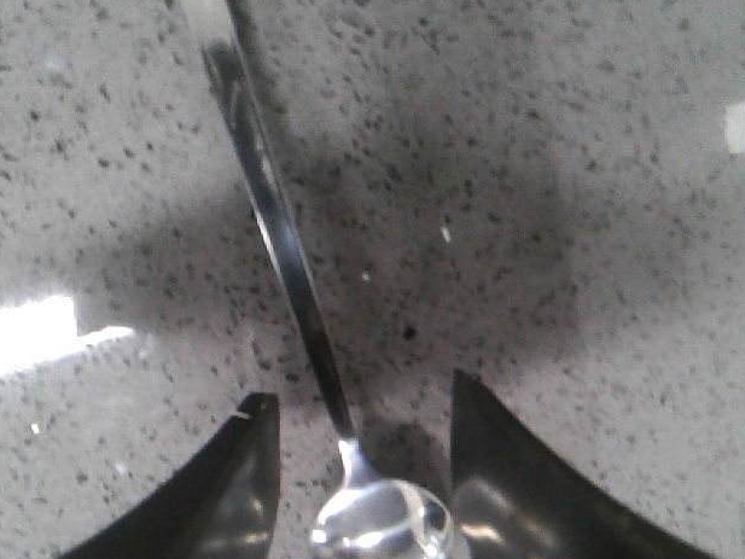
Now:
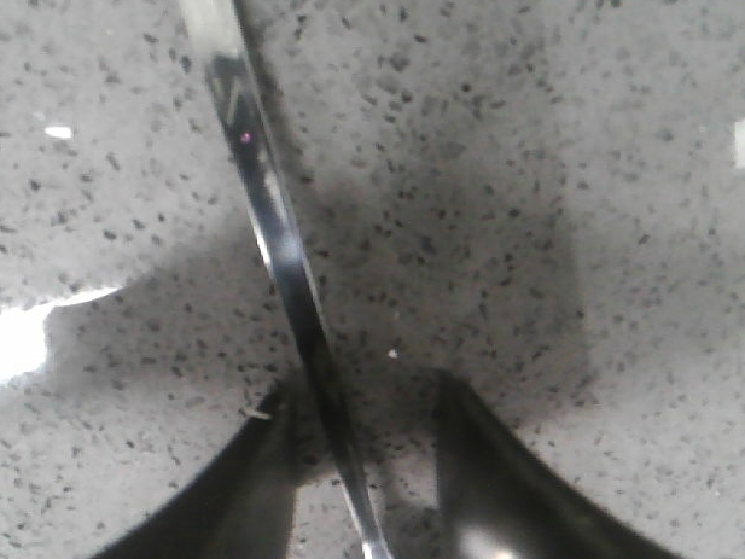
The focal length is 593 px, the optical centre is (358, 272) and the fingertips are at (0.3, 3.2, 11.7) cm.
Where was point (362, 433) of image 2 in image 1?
[340, 352]
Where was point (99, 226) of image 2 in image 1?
[93, 154]
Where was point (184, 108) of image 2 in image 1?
[167, 42]
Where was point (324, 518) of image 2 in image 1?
[307, 433]
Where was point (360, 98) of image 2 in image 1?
[327, 32]
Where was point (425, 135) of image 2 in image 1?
[388, 67]
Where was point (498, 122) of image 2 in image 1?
[453, 54]
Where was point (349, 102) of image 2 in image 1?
[317, 35]
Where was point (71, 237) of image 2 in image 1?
[69, 164]
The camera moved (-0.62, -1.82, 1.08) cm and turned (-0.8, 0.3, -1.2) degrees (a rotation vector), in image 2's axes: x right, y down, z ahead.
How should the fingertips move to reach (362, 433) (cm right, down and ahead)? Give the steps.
Match in image 1: (340, 352)
Lens distortion: small
Corrected for the turn = (340, 352) rotated by (0.8, -0.3, 1.2) degrees = (335, 343)
Parallax in y = 343 - 433 = -90 px
Pixels from centre = 343 - 272 = 71 px
Depth = (focal length × move down - pixels from centre × move ahead) / parallax = (593 × (-1.82) - 71 × 1.08) / (-90) = (-1079.26 - 76.68) / (-90) = -1155.94 / (-90) = 12.8 cm
Right of the camera = (x - centre x) × depth / focal length = (362 - 358) × 12.8 / 593 = 0.1 cm
Down from the camera = (y - centre y) × depth / focal length = (433 - 272) × 12.8 / 593 = 3.5 cm
Offset = (right, down, depth) - fingertips = (0.1, 3.5, 12.8) - (0.3, 3.2, 11.7) = (-0.2, 0.3, 1.1) cm
Is that point where the fingertips would close? maybe
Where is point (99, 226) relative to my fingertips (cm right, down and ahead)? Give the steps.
Match in image 1: (93, 154)
Lens distortion: small
Corrected for the turn = (93, 154) rotated by (0.8, -0.3, 1.2) degrees = (91, 139)
Parallax in y = 139 - 226 = -87 px
Pixels from centre = 139 - 272 = -133 px
Depth = (focal length × move down - pixels from centre × move ahead) / parallax = (593 × (-1.82) - (-133) × 1.08) / (-87) = (-1079.26 - (-143.64)) / (-87) = -935.62 / (-87) = 10.8 cm
Right of the camera = (x - centre x) × depth / focal length = (99 - 358) × 10.8 / 593 = -4.7 cm
Down from the camera = (y - centre y) × depth / focal length = (226 - 272) × 10.8 / 593 = -0.8 cm
Offset = (right, down, depth) - fingertips = (-4.7, -0.8, 10.8) - (0.3, 3.2, 11.7) = (-5.0, -4.0, -0.9) cm
Is that point where the fingertips would close? no
